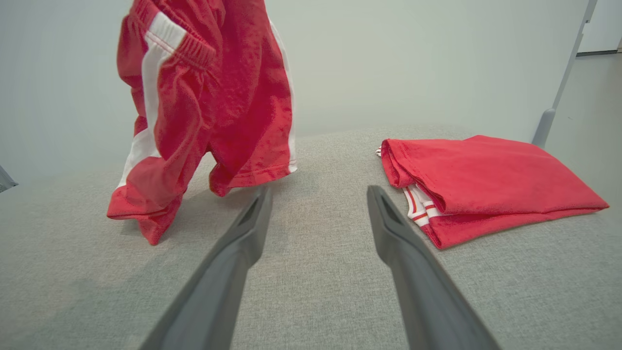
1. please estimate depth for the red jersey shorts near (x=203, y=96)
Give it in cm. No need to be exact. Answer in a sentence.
The range from the camera to the red jersey shorts near (x=203, y=96) is 21 centimetres.
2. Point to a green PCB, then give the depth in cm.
There isn't a green PCB in this view.
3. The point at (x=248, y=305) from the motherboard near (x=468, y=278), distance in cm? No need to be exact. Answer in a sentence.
I can't spot any motherboard.
